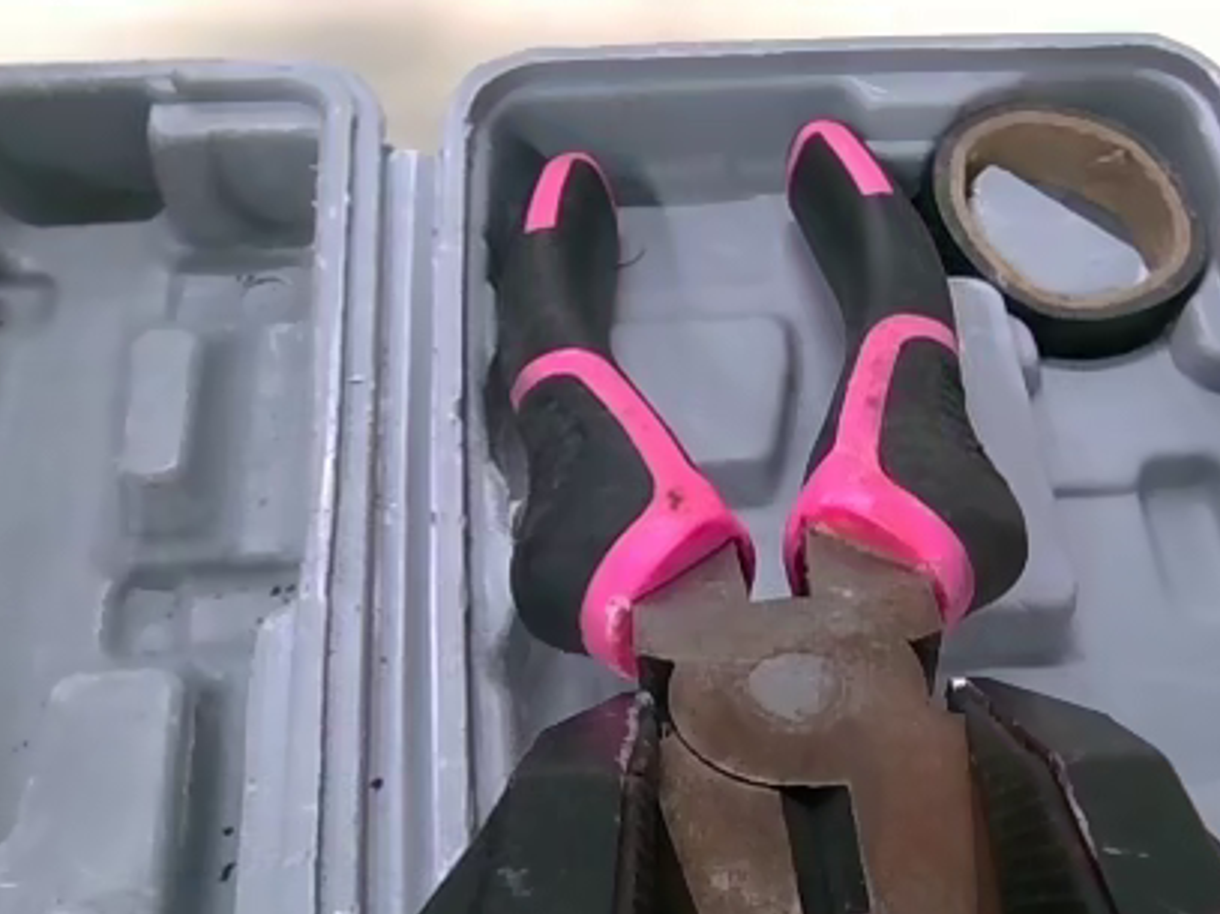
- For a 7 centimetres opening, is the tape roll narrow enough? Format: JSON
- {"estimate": true}
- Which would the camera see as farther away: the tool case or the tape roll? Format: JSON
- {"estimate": "tape roll"}
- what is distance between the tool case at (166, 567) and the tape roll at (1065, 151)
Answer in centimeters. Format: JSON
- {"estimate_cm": 14.3}
